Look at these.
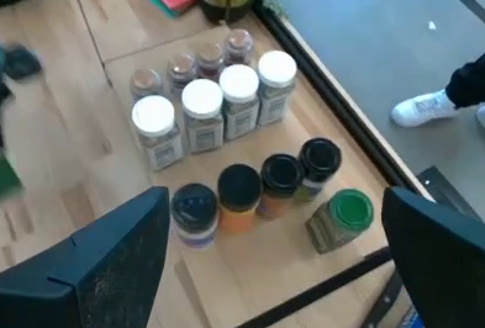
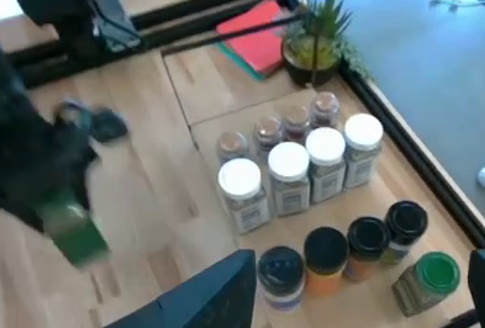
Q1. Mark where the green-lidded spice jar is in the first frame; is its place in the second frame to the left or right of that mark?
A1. right

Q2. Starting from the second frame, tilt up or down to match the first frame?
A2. down

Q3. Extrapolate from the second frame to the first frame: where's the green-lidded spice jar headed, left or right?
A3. left

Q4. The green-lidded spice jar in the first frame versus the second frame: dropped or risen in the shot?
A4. risen

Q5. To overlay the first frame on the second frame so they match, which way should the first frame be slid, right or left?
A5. right

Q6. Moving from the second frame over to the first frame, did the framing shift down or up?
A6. down

